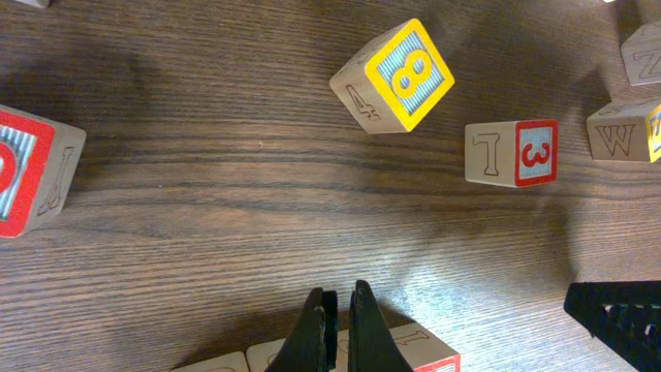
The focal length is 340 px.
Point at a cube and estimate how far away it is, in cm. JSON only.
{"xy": [510, 150], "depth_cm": 15.2}
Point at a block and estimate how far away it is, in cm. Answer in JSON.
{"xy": [390, 83], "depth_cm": 12.1}
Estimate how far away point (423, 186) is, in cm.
17.0
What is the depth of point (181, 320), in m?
0.130
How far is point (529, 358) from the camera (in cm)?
22.2
